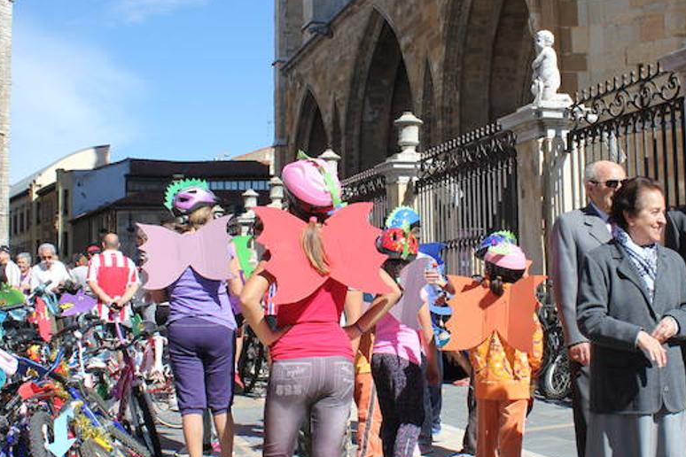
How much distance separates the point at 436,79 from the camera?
21.4 m

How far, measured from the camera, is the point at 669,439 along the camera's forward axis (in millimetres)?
3943

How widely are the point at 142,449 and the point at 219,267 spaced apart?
137 centimetres

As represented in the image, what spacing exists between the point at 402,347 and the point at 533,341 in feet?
3.05

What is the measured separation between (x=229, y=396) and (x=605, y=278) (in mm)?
2685

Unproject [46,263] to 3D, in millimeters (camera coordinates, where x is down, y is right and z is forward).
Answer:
(472, -4006, 13671)

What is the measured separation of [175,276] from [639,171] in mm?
7594

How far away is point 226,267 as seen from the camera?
5709 millimetres

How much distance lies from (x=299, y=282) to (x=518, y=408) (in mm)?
1640

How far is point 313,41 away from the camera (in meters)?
30.6

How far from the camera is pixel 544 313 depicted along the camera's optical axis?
34.0ft

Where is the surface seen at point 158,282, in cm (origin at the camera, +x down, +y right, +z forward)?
(31, -105, 571)

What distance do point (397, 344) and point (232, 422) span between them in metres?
1.10

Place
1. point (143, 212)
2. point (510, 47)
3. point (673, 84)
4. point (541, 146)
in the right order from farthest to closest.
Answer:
point (143, 212), point (510, 47), point (541, 146), point (673, 84)

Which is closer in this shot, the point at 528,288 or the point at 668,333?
the point at 668,333

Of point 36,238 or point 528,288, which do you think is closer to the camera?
point 528,288

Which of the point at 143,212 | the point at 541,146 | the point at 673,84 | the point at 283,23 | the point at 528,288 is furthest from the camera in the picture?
the point at 143,212

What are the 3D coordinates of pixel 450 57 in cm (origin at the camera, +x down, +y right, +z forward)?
(-369, 232, 2090)

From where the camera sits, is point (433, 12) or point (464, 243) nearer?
point (464, 243)

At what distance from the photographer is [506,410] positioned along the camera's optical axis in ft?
16.5

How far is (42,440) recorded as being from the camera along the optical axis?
4375mm

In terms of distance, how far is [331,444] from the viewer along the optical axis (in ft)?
13.3

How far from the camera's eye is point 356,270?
414 centimetres
